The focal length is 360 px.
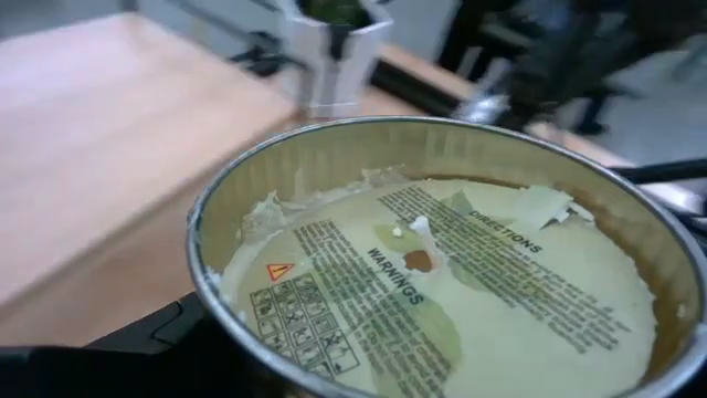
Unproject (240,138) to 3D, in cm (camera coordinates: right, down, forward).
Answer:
(-8.2, -4.5, 25.1)

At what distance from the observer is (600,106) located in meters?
0.708

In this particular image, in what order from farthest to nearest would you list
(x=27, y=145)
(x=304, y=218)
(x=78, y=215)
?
(x=27, y=145)
(x=78, y=215)
(x=304, y=218)

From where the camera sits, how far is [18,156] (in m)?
0.199

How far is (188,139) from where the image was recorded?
239mm

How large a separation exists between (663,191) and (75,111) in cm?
82.4

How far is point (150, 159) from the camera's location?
0.719 feet

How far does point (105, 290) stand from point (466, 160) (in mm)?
323

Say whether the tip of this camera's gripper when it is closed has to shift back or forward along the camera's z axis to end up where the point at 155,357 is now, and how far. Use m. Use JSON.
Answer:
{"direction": "back", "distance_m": 0.054}

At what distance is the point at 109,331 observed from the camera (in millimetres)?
285

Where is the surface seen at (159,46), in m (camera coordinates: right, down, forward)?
(-0.167, -0.132, 0.301)

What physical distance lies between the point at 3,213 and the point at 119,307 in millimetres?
150

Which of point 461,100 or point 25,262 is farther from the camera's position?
point 461,100

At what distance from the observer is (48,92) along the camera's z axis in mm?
238

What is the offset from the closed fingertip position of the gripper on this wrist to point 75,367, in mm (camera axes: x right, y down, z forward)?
(-43, 0, -68)

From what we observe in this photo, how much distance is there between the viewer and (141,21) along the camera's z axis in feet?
1.045

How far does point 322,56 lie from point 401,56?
1.139 ft

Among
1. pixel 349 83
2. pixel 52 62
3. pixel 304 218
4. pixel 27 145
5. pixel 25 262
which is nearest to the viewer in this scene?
pixel 304 218

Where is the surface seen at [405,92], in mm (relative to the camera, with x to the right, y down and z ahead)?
(88, -195, 632)

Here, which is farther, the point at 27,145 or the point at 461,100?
the point at 461,100

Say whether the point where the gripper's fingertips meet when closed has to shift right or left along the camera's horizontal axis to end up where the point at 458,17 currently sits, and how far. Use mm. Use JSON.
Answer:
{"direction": "right", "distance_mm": 231}

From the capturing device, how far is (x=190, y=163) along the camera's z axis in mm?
226

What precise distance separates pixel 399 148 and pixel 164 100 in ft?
0.693

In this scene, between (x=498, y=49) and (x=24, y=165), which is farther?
(x=498, y=49)

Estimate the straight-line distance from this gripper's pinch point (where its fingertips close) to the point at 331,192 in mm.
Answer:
32

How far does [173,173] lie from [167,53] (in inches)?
5.58

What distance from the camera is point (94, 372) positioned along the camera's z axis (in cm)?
4.4
